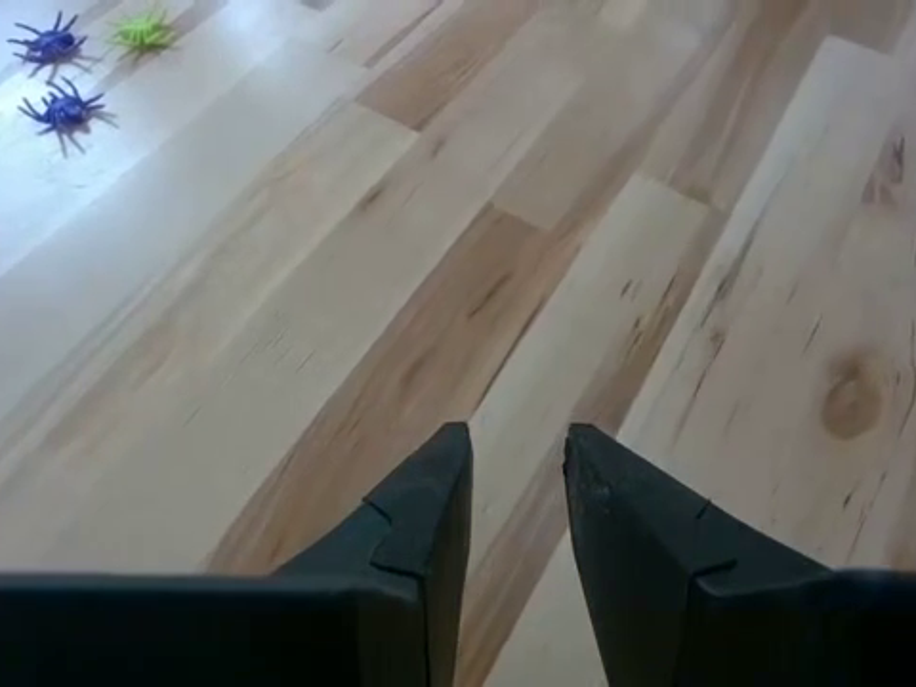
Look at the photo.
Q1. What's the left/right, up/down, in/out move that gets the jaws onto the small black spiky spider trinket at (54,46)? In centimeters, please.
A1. Left 20.8 centimeters / up 9.1 centimeters / forward 22.5 centimeters.

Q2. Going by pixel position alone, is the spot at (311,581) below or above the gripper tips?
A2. Below.

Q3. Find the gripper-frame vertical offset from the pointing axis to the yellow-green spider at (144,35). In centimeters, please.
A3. Up 9.7 centimeters.

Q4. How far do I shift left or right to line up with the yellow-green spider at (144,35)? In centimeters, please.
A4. Left 16.8 centimeters.

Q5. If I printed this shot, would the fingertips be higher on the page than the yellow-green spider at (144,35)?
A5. No.

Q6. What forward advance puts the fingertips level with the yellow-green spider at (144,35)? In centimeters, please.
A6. About 23.4 centimeters.

